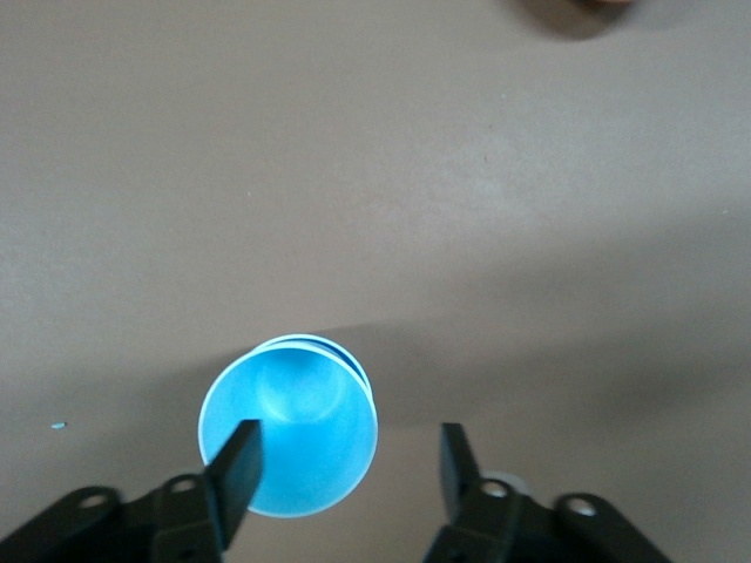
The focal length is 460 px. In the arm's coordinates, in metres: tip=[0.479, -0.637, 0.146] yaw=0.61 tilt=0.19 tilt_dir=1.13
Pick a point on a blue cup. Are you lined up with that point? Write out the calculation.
Blue cup: pixel (300, 384)
Spot straight below the gripper: (329, 383)
Offset right in the image ≈ -0.019 m
Offset up in the image ≈ 0.000 m
Image right, in the arm's axes = (cos(yaw), sin(yaw)) = (cos(0.61), sin(0.61)) = (0.820, 0.573)
Image up, in the arm's axes = (-sin(yaw), cos(yaw)) = (-0.573, 0.820)
Move = offset right · image right + offset up · image up = -0.019 · (0.820, 0.573) + 0.000 · (-0.573, 0.820) = (-0.016, -0.011) m
Goal = tip + move = (0.479, -0.637) + (-0.016, -0.011) = (0.463, -0.648) m
Distance to move = √((-0.016)² + (-0.011)²) = 0.019 m
Lined up (within 0.02 m)? 0.019 < 0.02, so yes
